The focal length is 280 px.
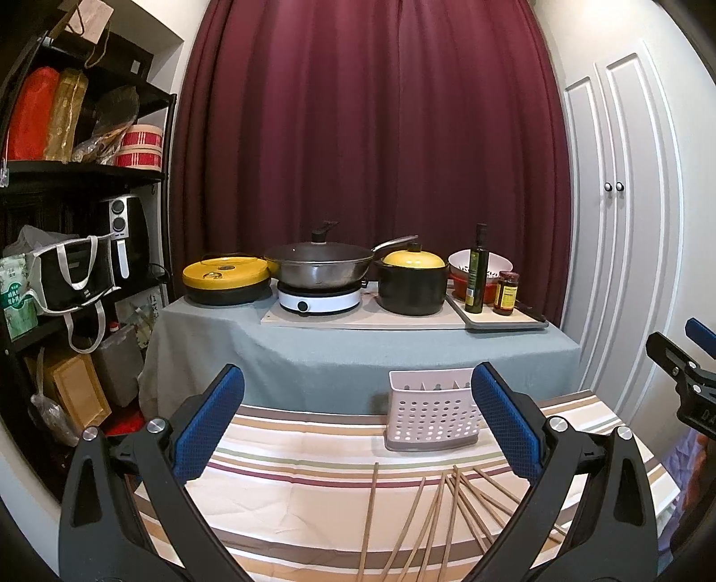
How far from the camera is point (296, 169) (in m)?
1.071

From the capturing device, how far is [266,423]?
51.5 centimetres

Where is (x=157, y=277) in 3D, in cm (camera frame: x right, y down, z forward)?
(-77.8, -4.5, 86.2)

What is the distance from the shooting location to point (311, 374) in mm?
663

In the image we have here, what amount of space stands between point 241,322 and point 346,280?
313 mm

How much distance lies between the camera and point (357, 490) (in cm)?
36.2

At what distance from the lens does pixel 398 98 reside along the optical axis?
36.69 inches

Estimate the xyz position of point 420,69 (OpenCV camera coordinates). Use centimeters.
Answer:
(26.7, -95.4, 89.3)

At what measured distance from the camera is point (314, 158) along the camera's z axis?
3.478ft

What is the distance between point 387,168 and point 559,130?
81.0cm

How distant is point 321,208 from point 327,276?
0.498 meters

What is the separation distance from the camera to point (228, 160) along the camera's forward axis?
40.02 inches

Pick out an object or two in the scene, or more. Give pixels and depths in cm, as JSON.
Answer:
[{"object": "sauce jar", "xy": [506, 293], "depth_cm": 75.6}, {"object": "yellow lid", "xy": [413, 259], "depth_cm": 78.2}, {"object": "striped tabletop", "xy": [287, 488], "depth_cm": 35.4}, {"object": "white perforated utensil holder", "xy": [430, 417], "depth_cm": 42.8}, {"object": "white hotplate", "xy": [319, 302], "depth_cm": 74.9}, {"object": "lidded wok", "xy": [320, 264], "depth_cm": 70.7}]

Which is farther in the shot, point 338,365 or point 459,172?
point 459,172

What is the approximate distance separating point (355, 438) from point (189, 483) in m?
0.337

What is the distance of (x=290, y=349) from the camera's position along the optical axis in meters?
0.675

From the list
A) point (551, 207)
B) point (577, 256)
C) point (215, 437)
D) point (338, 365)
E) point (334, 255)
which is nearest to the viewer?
point (215, 437)

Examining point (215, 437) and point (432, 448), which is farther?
point (432, 448)
